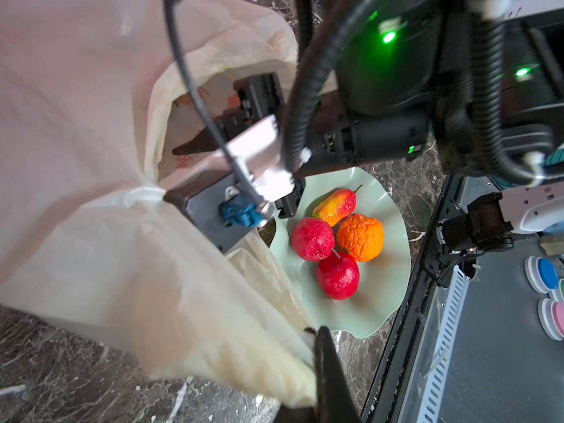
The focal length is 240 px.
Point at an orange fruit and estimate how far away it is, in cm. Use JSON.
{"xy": [361, 231], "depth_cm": 33.4}
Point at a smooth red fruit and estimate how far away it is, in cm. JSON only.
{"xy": [312, 240], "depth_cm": 30.2}
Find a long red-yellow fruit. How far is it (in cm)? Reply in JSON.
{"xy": [333, 210], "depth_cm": 34.7}
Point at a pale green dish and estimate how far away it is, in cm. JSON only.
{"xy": [356, 314], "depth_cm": 31.3}
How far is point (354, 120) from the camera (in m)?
0.137
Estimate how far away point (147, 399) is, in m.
0.233
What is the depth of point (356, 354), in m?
0.342
